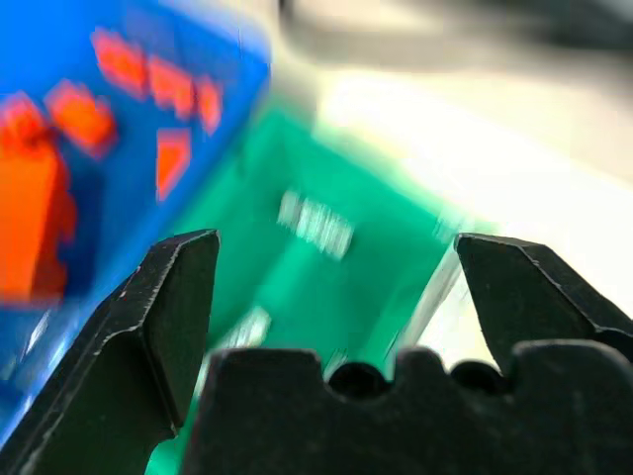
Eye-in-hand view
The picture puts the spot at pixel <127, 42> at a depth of 238 millimeters.
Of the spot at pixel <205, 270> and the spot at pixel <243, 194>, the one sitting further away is the spot at pixel <243, 194>.
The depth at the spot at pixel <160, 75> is 238 millimeters.
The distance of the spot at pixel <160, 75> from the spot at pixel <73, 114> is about 58 millimeters.
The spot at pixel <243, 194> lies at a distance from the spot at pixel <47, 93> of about 153 millimeters.
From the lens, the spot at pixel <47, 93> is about 242 millimeters away.
